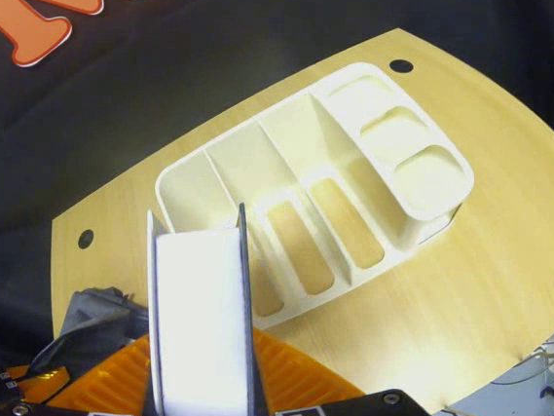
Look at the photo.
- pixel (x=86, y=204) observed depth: 27.0 in
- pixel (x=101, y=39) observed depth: 14.3 in
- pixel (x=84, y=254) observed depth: 23.8 in
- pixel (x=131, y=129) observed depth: 22.8 in
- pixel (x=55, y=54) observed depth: 13.2 in
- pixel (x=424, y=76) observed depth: 22.2 in
